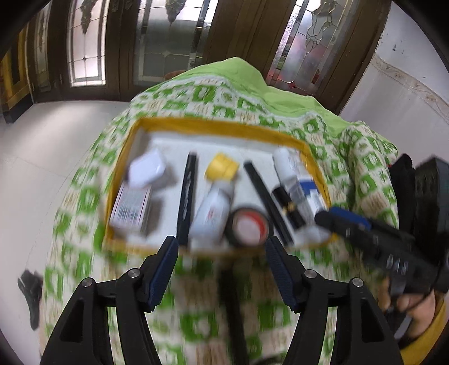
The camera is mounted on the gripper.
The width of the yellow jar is 0.036 m.
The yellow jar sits 0.214 m from the camera.
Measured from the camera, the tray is 0.255 m away.
